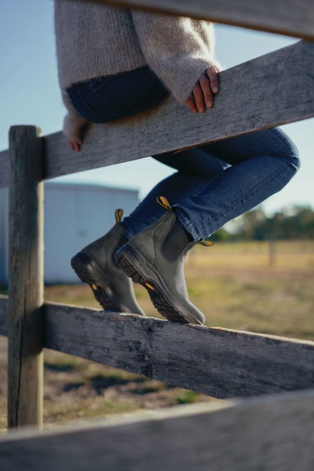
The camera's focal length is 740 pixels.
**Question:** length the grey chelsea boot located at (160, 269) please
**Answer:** 1 foot

